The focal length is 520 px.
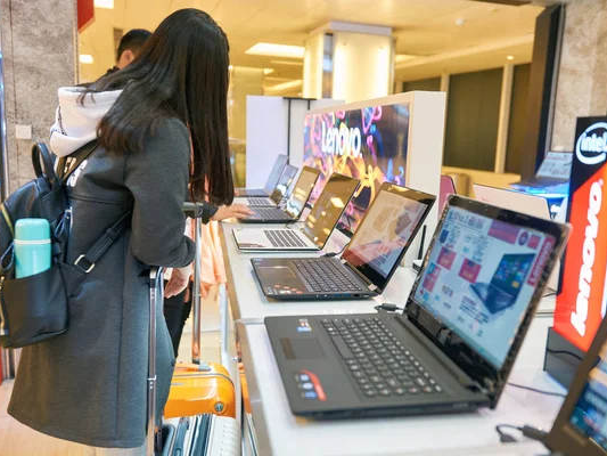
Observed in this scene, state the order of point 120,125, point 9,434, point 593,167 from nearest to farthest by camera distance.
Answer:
point 593,167
point 120,125
point 9,434

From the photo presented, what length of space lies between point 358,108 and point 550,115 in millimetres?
3700

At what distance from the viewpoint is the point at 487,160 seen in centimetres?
943

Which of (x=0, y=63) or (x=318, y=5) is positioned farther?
(x=318, y=5)

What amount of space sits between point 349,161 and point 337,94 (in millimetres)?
4844

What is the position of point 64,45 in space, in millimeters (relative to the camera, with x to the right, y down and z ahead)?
(-1189, -910, 2626)

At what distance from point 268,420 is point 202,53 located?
80 cm

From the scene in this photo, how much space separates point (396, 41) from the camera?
7487 mm

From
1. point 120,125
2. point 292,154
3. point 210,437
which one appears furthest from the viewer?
point 292,154

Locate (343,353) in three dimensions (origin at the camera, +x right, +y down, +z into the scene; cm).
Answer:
(6, 20, 81)

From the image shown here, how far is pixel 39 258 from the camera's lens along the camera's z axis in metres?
1.04

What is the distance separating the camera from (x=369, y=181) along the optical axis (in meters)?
1.89

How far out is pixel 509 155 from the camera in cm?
886

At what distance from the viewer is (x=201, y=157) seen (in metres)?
1.23

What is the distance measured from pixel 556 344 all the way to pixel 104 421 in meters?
0.90

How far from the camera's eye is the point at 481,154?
9609mm

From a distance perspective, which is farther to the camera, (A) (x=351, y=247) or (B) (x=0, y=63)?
(B) (x=0, y=63)

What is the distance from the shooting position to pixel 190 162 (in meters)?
1.16

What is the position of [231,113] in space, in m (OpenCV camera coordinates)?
(-1.47, -2.34, 10.70)

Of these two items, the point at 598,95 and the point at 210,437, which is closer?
the point at 210,437

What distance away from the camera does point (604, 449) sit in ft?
1.71

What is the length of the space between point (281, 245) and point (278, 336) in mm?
819

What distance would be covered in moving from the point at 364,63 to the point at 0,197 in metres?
5.17
